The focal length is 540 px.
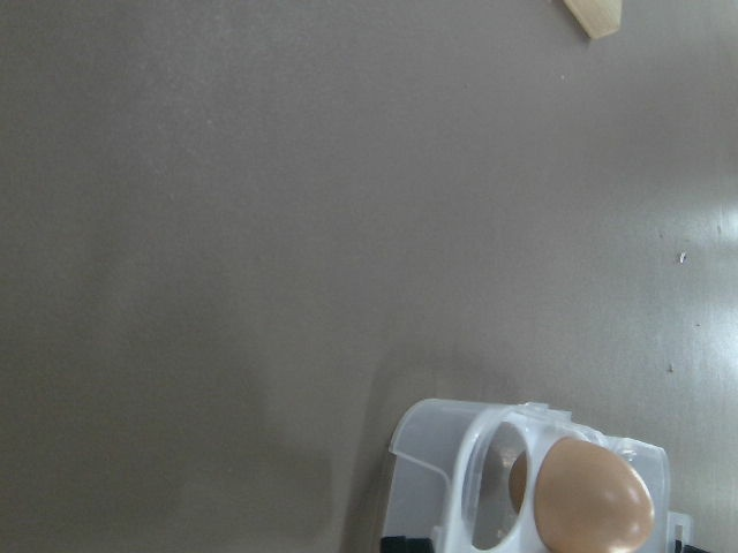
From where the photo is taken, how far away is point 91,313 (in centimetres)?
12.3

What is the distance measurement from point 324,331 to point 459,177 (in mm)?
94

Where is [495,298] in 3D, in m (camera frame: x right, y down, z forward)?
(0.056, 0.009, 0.237)

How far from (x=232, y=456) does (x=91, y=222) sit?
7.1cm

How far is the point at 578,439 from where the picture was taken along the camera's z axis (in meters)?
0.204

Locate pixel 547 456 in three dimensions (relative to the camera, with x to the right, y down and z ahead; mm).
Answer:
(66, 66, 199)

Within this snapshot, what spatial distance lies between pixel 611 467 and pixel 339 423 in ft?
0.326

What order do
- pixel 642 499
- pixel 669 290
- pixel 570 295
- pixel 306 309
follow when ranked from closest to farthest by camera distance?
pixel 306 309 < pixel 642 499 < pixel 570 295 < pixel 669 290

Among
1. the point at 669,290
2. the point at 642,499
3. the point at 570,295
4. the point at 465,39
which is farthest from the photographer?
the point at 669,290

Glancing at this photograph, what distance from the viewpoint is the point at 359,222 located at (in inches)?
7.19

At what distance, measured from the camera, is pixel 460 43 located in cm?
22.6

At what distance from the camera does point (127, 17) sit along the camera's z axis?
13.1 centimetres

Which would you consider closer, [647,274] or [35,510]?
[35,510]

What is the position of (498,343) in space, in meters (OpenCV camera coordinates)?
(0.057, 0.029, 0.238)

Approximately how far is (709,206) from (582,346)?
28.2cm

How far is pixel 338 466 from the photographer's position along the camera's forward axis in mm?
172

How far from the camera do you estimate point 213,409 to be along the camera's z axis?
0.143 m

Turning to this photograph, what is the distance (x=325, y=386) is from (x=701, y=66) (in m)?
0.496

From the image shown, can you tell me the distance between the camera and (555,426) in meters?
0.200

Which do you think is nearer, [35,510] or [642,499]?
[35,510]

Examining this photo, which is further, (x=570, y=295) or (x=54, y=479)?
(x=570, y=295)

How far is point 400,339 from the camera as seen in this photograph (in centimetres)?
19.5

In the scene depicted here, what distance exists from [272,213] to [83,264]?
0.176 feet
